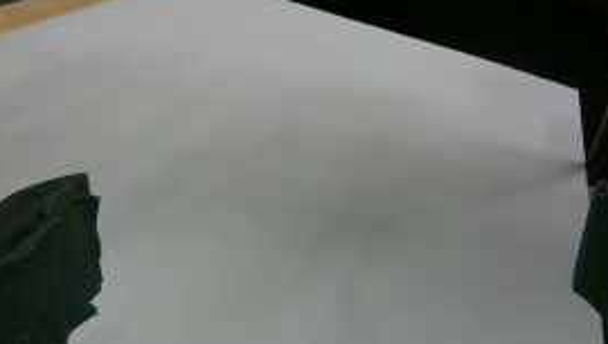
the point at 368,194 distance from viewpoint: 13.0 inches
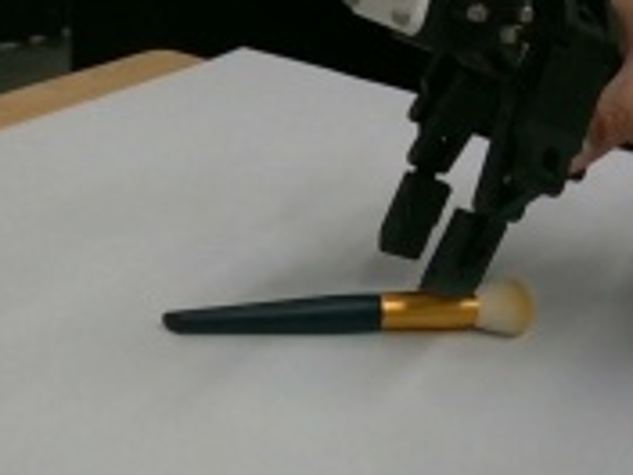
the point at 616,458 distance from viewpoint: 12.3 inches
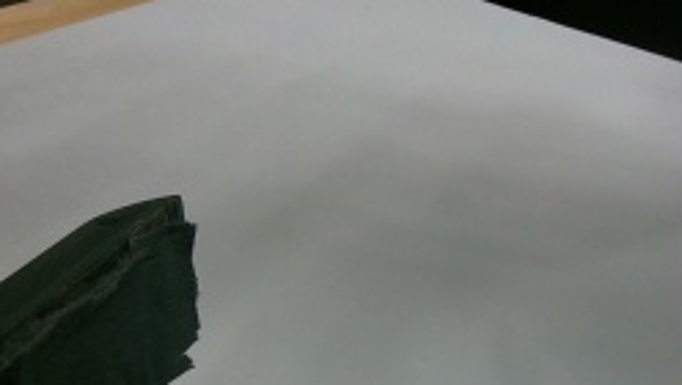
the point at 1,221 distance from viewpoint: 11.3 inches
